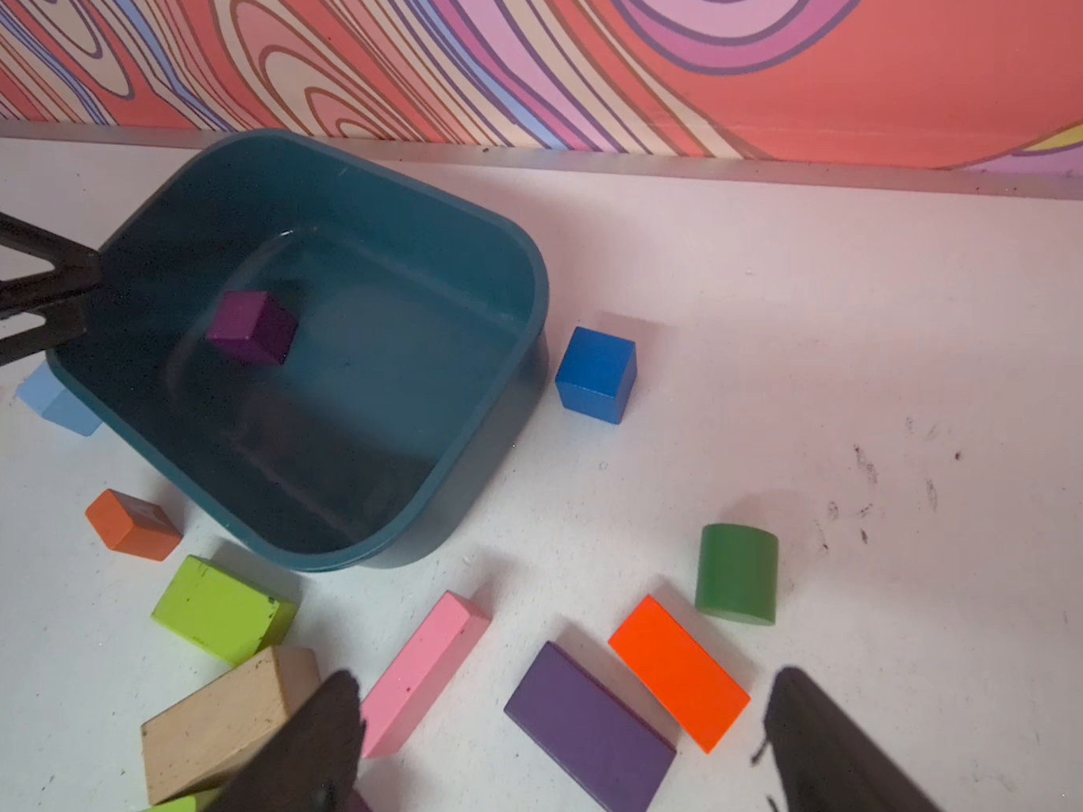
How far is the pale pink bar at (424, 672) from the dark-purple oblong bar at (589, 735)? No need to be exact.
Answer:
68 mm.
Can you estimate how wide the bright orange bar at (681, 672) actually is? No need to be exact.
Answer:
25 mm.
